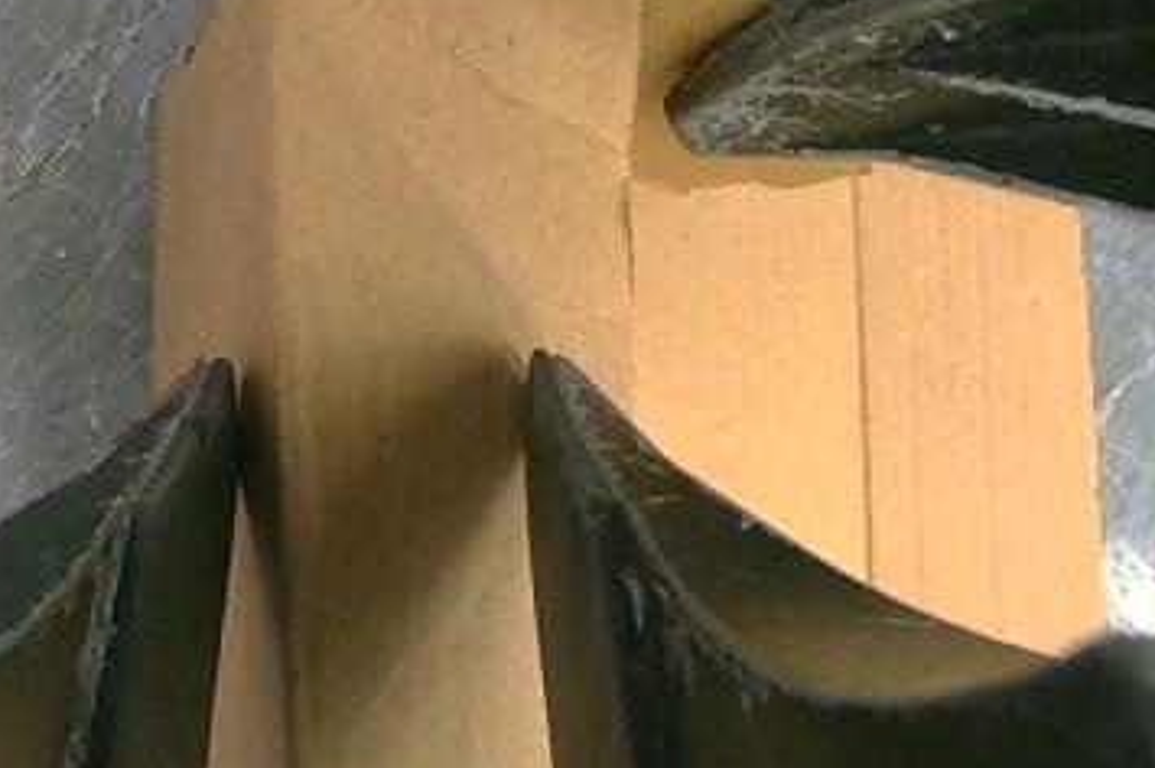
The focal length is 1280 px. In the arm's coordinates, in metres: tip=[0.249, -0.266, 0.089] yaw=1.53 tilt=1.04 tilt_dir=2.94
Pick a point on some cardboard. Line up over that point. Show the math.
Cardboard: pixel (431, 180)
Spot straight below the gripper: (377, 397)
Error right in the picture ≈ 0.005 m
Error up in the picture ≈ 0.025 m
Picture right, in the arm's axes = (cos(yaw), sin(yaw)) = (cos(1.53), sin(1.53)) = (0.041, 0.999)
Picture up, in the arm's axes = (-sin(yaw), cos(yaw)) = (-0.999, 0.041)
Move = error right × picture right + error up × picture up = 0.005 × (0.041, 0.999) + 0.025 × (-0.999, 0.041) = (-0.025, 0.006) m
New position = tip + move = (0.249, -0.266) + (-0.025, 0.006) = (0.224, -0.260) m
Distance to move = √((-0.025)² + 0.006²) = 0.026 m
Lined up to begin with (within 0.02 m)? 0.026 ≥ 0.02, so no
